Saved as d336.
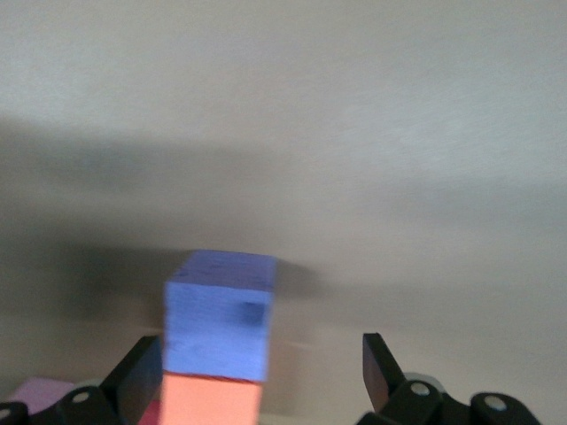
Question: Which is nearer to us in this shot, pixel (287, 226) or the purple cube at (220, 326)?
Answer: the purple cube at (220, 326)

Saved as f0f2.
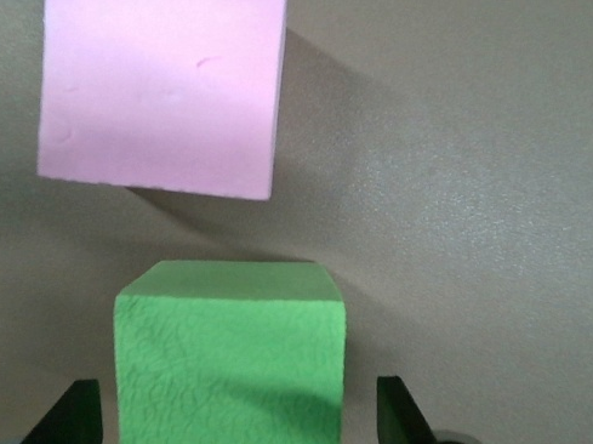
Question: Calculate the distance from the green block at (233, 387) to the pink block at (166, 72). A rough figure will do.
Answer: around 8 cm

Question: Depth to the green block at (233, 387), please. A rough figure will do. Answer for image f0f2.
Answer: around 12 cm

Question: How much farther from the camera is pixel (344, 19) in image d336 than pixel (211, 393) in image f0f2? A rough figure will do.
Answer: 11 cm

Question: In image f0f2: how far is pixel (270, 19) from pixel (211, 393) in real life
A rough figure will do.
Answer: around 9 cm

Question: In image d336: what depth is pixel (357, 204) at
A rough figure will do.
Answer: around 25 cm

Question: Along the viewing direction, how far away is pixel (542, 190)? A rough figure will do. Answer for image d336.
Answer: around 24 cm

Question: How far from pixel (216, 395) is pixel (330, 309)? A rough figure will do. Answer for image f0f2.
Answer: around 4 cm

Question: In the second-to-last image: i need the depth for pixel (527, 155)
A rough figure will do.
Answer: around 24 cm

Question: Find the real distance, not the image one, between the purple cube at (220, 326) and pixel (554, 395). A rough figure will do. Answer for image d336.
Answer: around 28 cm

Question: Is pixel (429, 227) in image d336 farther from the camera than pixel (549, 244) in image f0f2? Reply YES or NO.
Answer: YES

